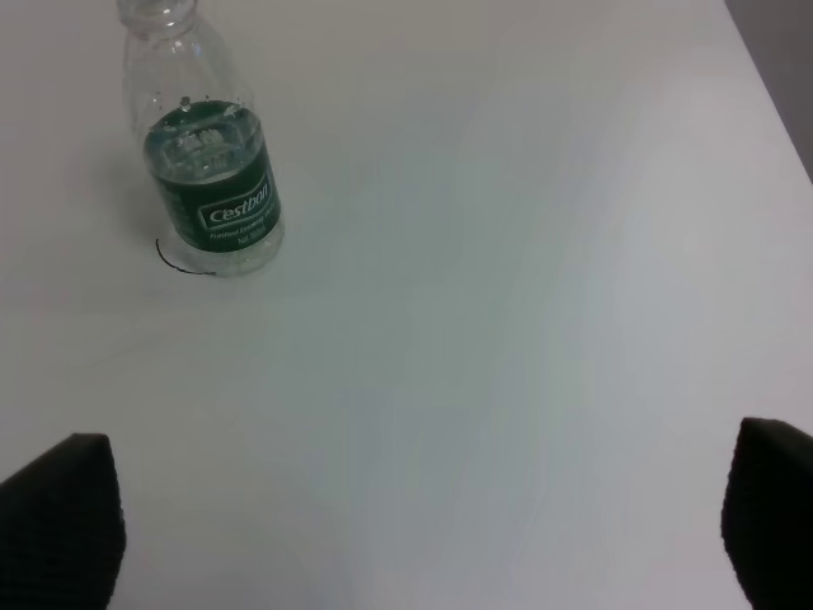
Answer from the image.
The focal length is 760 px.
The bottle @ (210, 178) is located 290 mm from the end effector's fingertips.
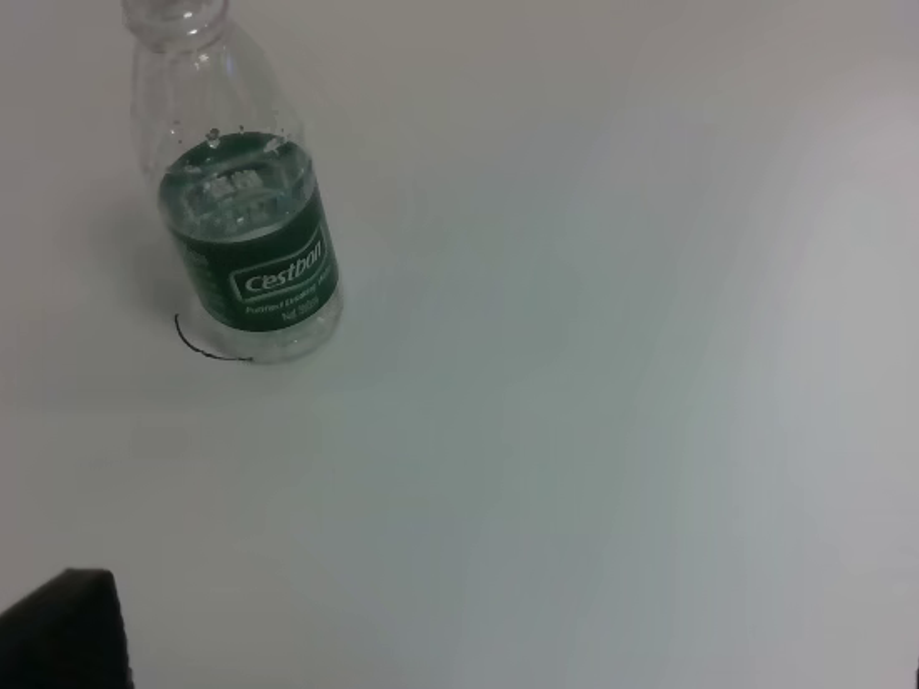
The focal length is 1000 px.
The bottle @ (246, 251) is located 293 mm from the end effector's fingertips.
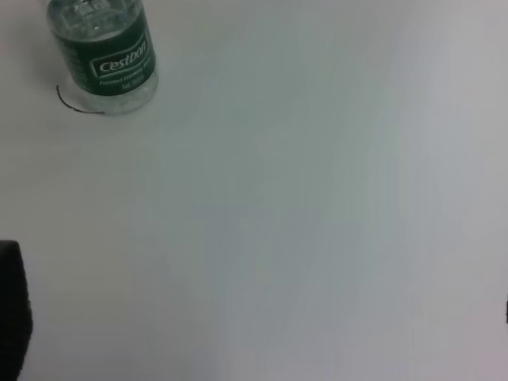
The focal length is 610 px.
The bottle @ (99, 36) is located 290 mm from the end effector's fingertips.
